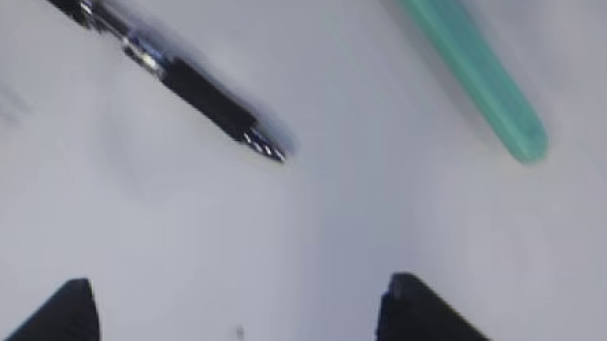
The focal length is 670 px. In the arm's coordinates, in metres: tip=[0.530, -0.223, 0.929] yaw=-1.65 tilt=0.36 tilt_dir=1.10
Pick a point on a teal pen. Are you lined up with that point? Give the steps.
Teal pen: pixel (430, 6)
Spot straight below the gripper: (347, 123)
Offset right in the picture ~ 0.026 m
Offset up in the picture ~ 0.043 m
Picture right, in the arm's axes = (cos(yaw), sin(yaw)) = (cos(-1.65), sin(-1.65)) = (-0.079, -0.997)
Picture up, in the arm's axes = (-sin(yaw), cos(yaw)) = (0.997, -0.079)
Move = offset right * picture right + offset up * picture up = 0.026 * (-0.079, -0.997) + 0.043 * (0.997, -0.079) = (0.041, -0.029) m
New position = tip + move = (0.530, -0.223) + (0.041, -0.029) = (0.571, -0.252) m
Length of the move = sqrt(0.041**2 + (-0.029)**2) = 0.050 m
Lined up (within 0.02 m)? 0.050 >= 0.02, so no
